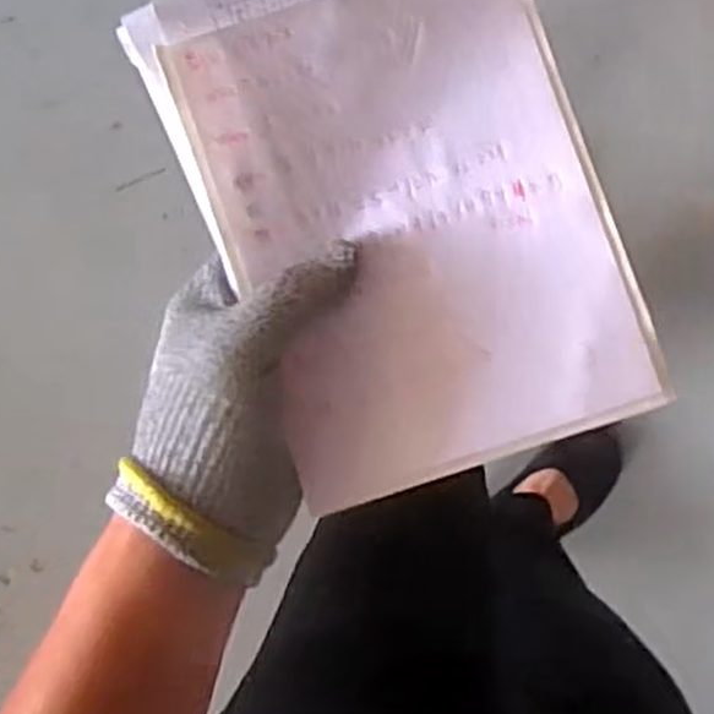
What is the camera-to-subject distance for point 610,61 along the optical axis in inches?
41.41

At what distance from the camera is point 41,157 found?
47.21 inches

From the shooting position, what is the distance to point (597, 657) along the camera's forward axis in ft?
2.551

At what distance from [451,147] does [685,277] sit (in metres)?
0.836

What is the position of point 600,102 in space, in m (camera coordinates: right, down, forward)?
(0.283, -0.295, 1.064)

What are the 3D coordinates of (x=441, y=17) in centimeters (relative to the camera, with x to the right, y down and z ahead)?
(3.2, -13.0, 34.8)

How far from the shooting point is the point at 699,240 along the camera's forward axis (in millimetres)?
1106

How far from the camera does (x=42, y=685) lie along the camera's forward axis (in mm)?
346

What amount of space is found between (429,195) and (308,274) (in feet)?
0.184

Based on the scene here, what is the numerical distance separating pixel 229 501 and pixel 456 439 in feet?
0.280

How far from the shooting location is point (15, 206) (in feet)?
3.946

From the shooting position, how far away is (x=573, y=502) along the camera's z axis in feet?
3.713

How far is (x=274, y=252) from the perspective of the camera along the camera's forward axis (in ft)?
1.183

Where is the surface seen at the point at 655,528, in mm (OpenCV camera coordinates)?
(348, 191, 1145)

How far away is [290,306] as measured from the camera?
0.348 m

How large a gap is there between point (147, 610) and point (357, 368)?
0.109 meters

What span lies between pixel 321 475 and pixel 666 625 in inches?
35.41
